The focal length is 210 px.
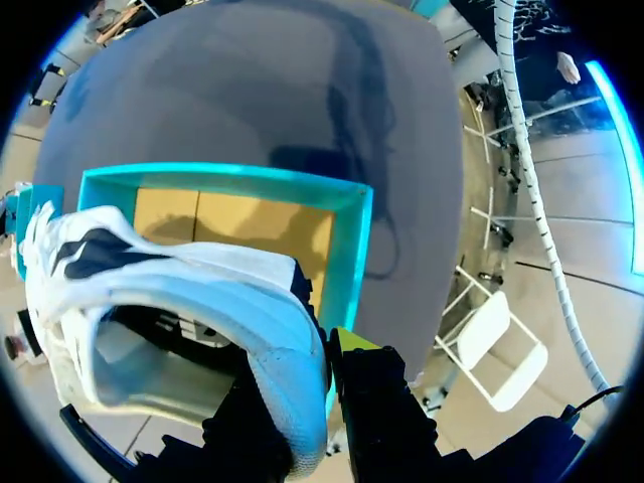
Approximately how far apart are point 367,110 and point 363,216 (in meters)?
0.248

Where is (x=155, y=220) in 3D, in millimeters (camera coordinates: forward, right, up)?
(277, -277, 42)

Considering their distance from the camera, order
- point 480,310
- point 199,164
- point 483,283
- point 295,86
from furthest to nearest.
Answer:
point 483,283 > point 480,310 > point 295,86 > point 199,164

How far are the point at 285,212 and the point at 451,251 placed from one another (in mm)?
299

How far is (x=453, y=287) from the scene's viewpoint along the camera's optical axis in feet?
3.880

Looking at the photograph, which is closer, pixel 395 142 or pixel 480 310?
pixel 395 142

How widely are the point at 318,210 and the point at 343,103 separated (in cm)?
19.3

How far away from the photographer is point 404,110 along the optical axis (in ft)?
1.009

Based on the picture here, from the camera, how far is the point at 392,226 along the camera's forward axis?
1.059 ft

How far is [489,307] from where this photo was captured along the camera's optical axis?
0.782m

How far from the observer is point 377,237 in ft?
1.056

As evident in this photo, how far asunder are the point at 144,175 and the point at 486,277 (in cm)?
176.1

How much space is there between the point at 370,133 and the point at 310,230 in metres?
0.188

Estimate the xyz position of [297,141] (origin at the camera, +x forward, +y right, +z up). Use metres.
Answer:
(0.297, -0.036, 0.160)

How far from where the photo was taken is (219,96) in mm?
275

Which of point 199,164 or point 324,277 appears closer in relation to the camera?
point 199,164

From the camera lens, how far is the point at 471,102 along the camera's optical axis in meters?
1.110

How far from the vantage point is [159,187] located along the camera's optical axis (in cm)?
26.1

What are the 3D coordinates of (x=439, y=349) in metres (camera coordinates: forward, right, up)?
(1.253, 0.869, -0.760)

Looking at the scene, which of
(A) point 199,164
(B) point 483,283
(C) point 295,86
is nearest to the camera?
(A) point 199,164

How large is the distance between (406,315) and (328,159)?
0.291m

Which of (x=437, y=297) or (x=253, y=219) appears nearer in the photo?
(x=253, y=219)

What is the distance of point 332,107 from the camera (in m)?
0.296
